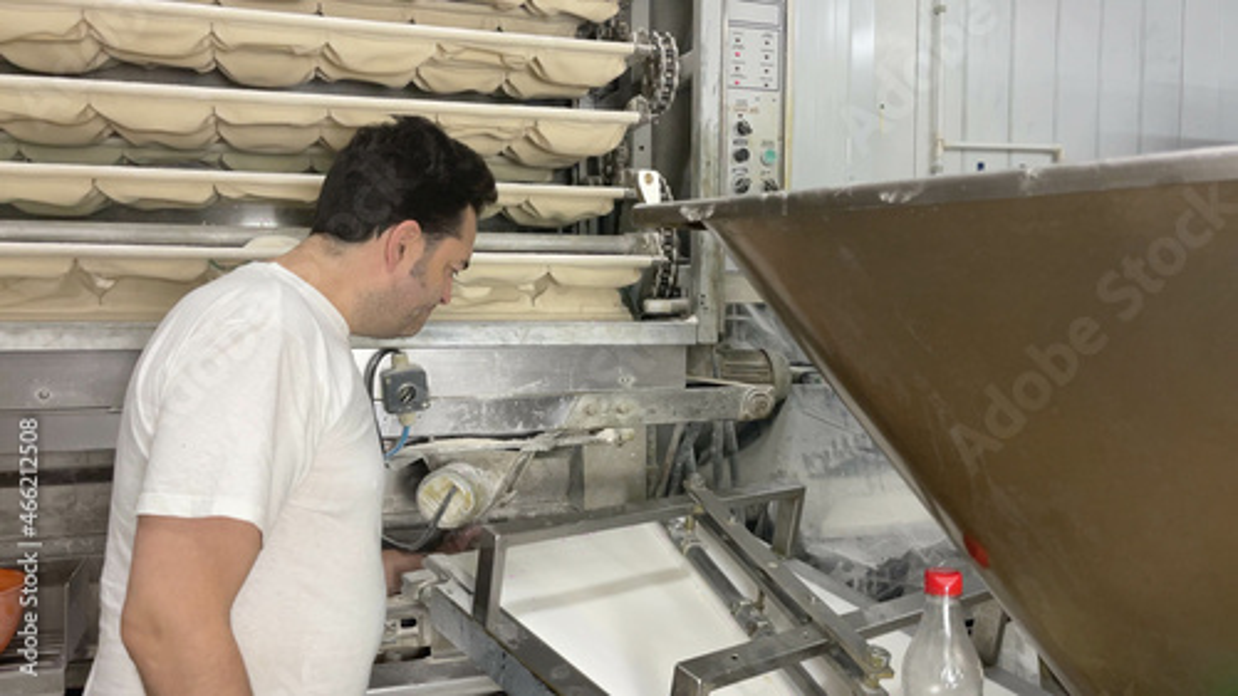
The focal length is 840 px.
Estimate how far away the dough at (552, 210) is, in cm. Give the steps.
Edges: (503, 210), (613, 210)
Physical size ≈ 22.8 cm
Size in pixels = 613 - 503 = 110 px
Distance from the camera = focal length · physical size / size in pixels = 840 · 22.8 / 110 = 174.1 cm
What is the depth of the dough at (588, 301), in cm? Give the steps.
Edges: (533, 303), (630, 312)
Physical size ≈ 20.5 cm
Size in pixels = √((630 - 533)² + (312 - 303)²) = 97 px
Distance from the camera = focal length · physical size / size in pixels = 840 · 20.5 / 97 = 177.5 cm
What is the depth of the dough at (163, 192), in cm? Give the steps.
Edges: (96, 188), (216, 195)
Physical size ≈ 21.3 cm
Size in pixels = √((216 - 96)² + (195 - 188)²) = 120 px
Distance from the camera = focal length · physical size / size in pixels = 840 · 21.3 / 120 = 149.1 cm
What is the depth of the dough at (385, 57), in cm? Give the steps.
Edges: (324, 47), (431, 58)
Physical size ≈ 20.0 cm
Size in pixels = √((431 - 324)² + (58 - 47)²) = 108 px
Distance from the camera = focal length · physical size / size in pixels = 840 · 20.0 / 108 = 155.6 cm
